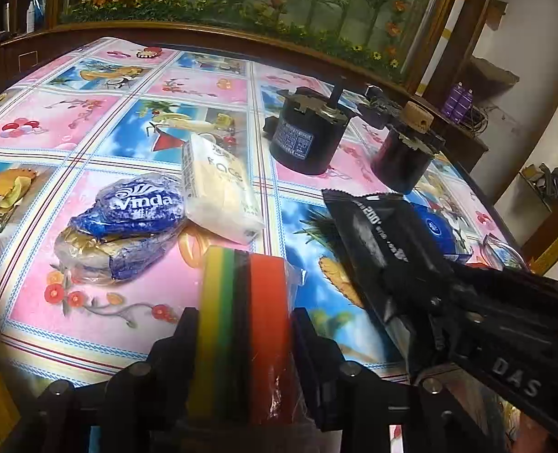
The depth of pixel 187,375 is 0.078 m.
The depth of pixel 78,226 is 0.112 m.
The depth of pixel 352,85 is 1.200 m.
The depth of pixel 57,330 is 0.094 m.
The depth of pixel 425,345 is 0.116 m.
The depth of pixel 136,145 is 0.208 m.
